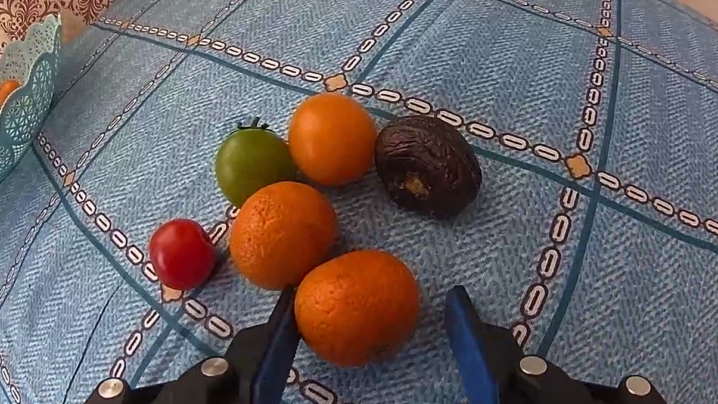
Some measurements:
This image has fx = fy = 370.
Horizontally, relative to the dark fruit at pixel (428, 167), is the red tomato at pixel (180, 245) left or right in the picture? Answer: left
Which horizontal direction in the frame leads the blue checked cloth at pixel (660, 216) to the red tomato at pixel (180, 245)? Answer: left
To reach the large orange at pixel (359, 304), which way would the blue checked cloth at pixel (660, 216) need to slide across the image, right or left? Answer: left
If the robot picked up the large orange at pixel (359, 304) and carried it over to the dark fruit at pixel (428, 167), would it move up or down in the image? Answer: up
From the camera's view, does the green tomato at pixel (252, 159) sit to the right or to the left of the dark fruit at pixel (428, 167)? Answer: left
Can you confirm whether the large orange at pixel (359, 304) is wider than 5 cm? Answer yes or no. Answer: no
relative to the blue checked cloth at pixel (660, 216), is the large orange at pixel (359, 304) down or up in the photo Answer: down
